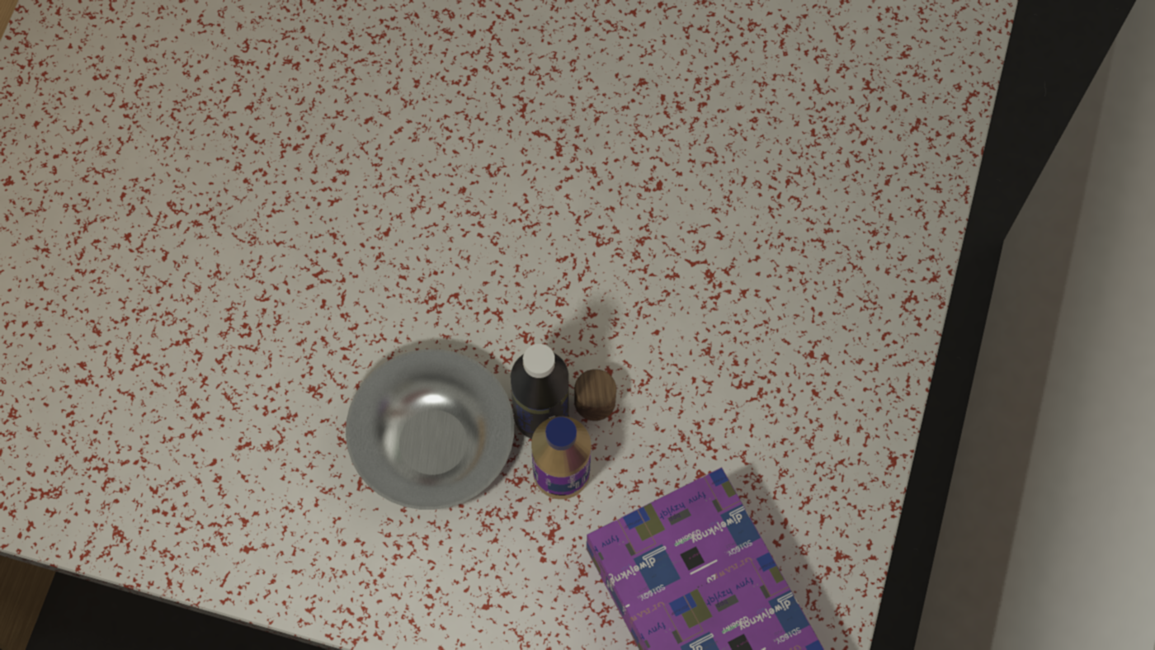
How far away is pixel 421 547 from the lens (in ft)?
6.191

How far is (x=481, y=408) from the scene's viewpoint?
1923 millimetres

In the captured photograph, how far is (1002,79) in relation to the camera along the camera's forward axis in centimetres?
303.9

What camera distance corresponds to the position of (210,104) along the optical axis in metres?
2.065

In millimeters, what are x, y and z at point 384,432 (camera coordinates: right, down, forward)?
(-199, 111, 1921)

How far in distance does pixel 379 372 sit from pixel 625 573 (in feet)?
1.077

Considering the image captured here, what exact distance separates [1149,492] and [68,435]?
1078 mm

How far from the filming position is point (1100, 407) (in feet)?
5.931

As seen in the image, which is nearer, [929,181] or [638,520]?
[638,520]

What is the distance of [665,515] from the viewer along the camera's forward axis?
183.7cm

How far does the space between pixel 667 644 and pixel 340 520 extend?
0.362 m

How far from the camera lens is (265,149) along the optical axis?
204.5cm

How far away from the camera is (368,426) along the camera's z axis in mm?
1909

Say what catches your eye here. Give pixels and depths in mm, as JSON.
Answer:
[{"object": "cylinder", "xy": [595, 394], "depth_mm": 1901}, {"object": "bowl", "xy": [430, 429], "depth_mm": 1927}]

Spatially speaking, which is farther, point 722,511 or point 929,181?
point 929,181

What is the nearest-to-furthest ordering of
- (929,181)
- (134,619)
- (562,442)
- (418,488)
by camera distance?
(562,442), (418,488), (929,181), (134,619)

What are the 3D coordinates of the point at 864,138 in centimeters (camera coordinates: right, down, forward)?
(31.7, -20.6, 205.3)

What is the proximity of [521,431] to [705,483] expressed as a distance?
0.206 meters
